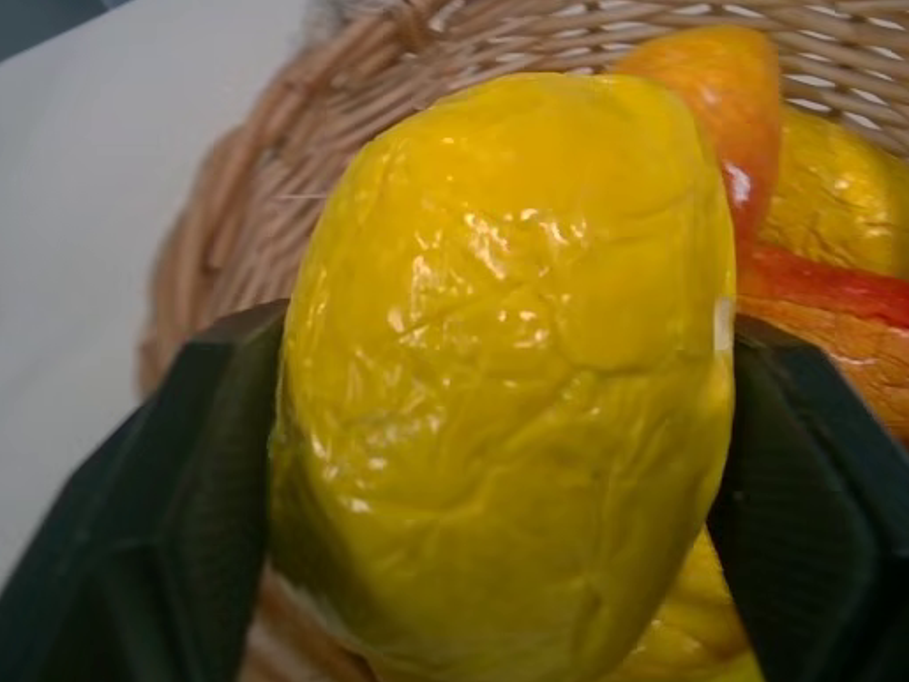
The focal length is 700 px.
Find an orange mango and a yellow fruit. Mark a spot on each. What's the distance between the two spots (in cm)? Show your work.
Orange mango: at (722, 105), depth ≈ 16.0 cm
Yellow fruit: at (510, 371), depth ≈ 6.7 cm
Difference in the image plane ≈ 7.6 cm
Depth difference = 16.0 - 6.7 = 9.3 cm
Distance = sqrt(difference in the image plane^2 + depth difference^2) = sqrt(7.6^2 + 9.3^2) = 12.0 cm
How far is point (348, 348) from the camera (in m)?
0.07
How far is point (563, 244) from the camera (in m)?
0.07
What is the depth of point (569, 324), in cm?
6.7
